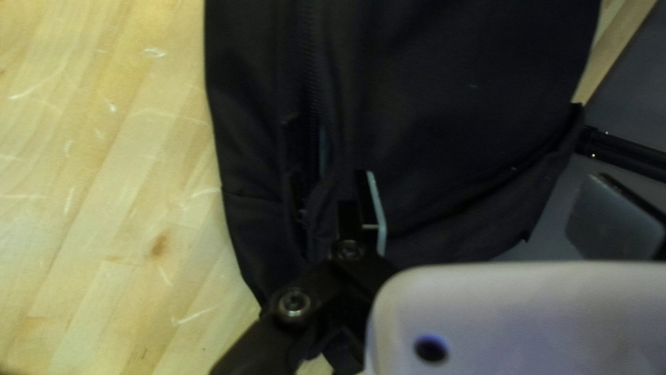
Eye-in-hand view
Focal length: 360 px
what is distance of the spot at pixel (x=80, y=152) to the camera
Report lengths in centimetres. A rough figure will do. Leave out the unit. 23
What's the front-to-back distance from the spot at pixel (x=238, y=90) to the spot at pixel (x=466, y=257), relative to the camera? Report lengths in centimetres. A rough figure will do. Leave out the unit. 7
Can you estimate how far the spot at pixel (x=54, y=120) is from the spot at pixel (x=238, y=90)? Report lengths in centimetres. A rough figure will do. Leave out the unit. 11
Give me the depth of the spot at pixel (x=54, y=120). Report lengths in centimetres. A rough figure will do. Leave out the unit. 21
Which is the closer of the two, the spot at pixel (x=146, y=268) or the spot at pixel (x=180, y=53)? spot at pixel (x=180, y=53)
